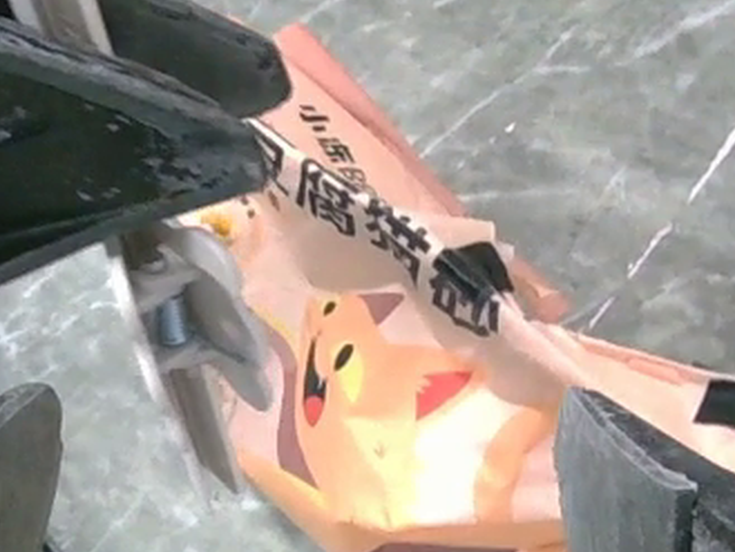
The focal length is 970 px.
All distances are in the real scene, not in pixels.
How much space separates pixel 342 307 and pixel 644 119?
199 millimetres

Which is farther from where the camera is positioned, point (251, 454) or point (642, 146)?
point (642, 146)

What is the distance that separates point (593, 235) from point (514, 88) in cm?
9.9

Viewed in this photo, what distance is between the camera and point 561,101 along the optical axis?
49.1 cm

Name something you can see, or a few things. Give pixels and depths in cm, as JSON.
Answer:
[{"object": "bag", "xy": [430, 407], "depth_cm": 32.7}]

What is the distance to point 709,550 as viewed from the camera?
0.087m

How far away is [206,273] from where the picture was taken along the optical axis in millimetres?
178

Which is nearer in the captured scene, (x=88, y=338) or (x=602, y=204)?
(x=602, y=204)

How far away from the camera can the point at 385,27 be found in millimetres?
566

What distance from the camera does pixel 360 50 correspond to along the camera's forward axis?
0.567 meters

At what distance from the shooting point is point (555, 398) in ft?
0.960

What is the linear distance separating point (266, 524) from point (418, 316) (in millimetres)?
191

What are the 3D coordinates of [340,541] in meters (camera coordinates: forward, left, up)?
(0.358, 0.010, -0.099)

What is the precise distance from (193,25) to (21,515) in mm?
87

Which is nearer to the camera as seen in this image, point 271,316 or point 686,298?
point 271,316

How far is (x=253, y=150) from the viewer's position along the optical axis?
0.513 ft

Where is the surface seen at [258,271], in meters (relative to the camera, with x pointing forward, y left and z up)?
(0.385, 0.044, 0.002)

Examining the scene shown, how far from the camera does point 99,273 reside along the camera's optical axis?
591 mm
